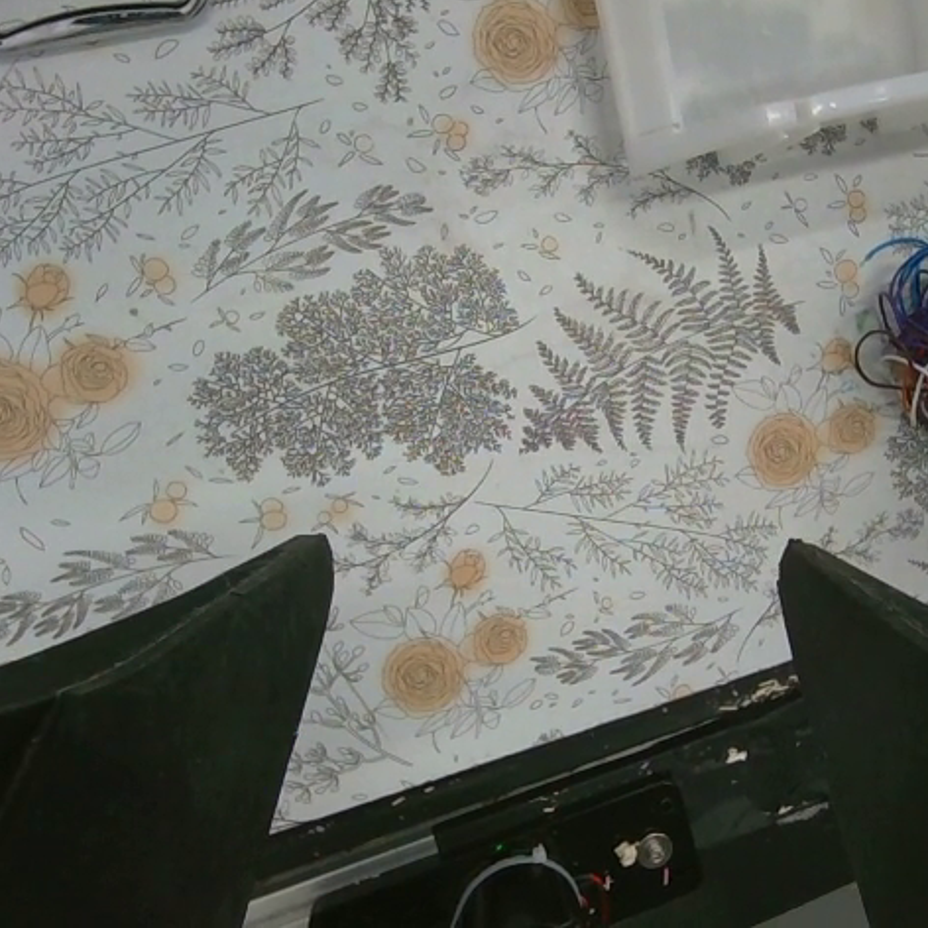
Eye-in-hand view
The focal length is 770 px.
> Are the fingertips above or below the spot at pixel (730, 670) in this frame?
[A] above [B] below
A
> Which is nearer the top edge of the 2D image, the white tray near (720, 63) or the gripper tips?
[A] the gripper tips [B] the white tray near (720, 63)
B
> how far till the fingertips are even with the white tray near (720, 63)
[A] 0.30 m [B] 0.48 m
A
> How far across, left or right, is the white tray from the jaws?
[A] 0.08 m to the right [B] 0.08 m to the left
A
